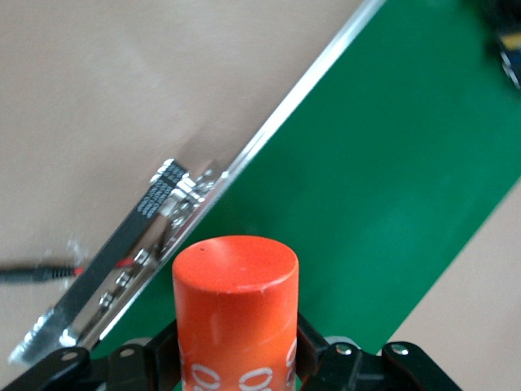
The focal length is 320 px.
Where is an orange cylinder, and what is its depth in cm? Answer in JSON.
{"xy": [236, 283], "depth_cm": 9.7}
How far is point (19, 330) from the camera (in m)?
0.21
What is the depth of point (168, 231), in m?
0.17
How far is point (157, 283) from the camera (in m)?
0.16
